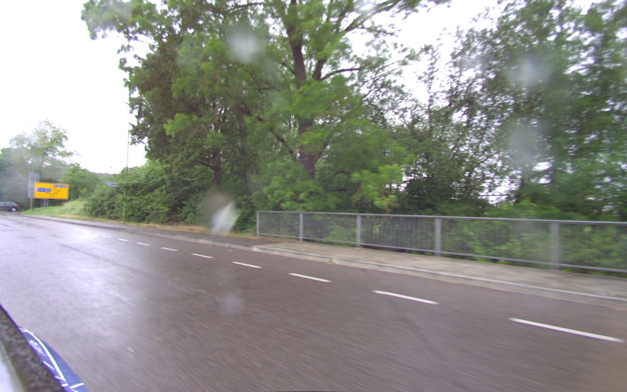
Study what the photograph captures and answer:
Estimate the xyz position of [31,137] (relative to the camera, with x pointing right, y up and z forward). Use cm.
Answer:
(-4510, 906, 5302)

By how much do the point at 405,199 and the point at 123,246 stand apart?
1121cm

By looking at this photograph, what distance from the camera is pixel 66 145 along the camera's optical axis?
196ft

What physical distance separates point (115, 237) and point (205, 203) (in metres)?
4.40

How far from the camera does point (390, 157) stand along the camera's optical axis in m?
13.9

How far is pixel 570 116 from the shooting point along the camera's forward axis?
11.8 m

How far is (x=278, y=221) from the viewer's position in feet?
43.5

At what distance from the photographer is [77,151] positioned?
5925cm

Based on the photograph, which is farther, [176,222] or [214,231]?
[176,222]

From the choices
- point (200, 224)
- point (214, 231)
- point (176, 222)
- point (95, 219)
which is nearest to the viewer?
point (214, 231)

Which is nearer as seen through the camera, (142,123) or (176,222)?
(142,123)

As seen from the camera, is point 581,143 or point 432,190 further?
point 432,190

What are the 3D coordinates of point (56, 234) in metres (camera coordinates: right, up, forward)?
(-12.15, -1.84, 15.66)

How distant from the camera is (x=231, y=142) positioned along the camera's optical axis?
1651cm

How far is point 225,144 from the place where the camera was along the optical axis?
51.9 feet

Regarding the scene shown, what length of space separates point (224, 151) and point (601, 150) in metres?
13.8

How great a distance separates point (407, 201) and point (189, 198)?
45.9ft

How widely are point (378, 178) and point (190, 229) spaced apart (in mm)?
9884

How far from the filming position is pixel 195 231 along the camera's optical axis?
595 inches

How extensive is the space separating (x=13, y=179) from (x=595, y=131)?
7157 centimetres

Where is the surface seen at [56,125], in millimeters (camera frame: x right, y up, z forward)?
(-45275, 12141, 58513)

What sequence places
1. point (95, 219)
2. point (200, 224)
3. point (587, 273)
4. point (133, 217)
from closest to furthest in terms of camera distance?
1. point (587, 273)
2. point (200, 224)
3. point (133, 217)
4. point (95, 219)

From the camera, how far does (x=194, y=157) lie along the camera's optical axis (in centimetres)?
1430
